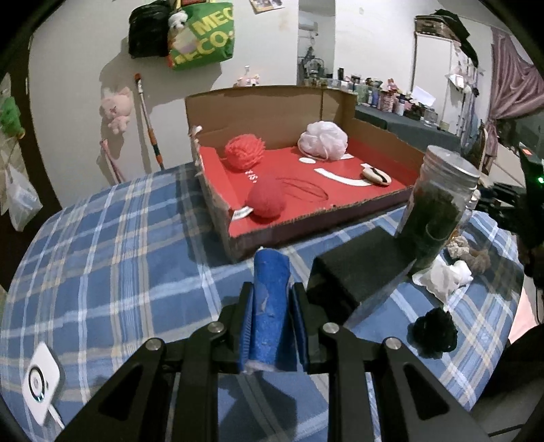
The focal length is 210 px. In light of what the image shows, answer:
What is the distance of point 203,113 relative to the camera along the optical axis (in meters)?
0.307

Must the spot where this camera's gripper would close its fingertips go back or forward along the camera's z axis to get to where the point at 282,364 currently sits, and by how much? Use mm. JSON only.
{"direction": "back", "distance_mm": 45}

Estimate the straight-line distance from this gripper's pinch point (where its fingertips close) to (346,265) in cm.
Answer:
4.9

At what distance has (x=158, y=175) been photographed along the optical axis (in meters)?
0.343

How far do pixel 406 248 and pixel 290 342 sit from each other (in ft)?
0.337

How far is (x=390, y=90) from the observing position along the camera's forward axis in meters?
1.009

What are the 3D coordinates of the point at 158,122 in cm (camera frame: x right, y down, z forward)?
(-64.9, -64.9, 93.6)

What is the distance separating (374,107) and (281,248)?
147.7cm

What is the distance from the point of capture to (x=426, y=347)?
0.125m

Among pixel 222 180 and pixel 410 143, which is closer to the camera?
pixel 222 180

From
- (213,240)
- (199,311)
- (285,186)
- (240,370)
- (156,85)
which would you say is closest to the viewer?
(240,370)

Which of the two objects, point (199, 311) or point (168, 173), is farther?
point (168, 173)

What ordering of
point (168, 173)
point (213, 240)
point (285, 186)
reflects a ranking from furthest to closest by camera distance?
1. point (168, 173)
2. point (285, 186)
3. point (213, 240)

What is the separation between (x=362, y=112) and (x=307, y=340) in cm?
109.9

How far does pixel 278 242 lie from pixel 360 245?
0.094 meters

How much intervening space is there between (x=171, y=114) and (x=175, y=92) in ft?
0.444

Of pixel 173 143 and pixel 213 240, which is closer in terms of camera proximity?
pixel 213 240

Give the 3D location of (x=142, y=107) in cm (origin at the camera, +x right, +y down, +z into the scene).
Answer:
(-70.5, -69.6, 81.1)

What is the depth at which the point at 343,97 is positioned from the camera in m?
0.384

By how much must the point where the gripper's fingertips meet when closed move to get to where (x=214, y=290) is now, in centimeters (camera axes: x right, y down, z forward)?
(-5.1, 1.3, 4.4)

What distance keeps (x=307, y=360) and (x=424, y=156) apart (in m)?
0.179

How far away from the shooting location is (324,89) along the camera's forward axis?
0.361 metres

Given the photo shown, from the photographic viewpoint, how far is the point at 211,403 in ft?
0.137

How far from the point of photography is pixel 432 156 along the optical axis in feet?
0.399

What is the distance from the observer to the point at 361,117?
853mm

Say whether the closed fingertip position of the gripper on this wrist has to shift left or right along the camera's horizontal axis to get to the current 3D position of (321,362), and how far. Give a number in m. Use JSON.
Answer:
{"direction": "right", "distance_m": 0.017}

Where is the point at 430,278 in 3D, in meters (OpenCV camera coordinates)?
(0.164, 0.044, 0.168)
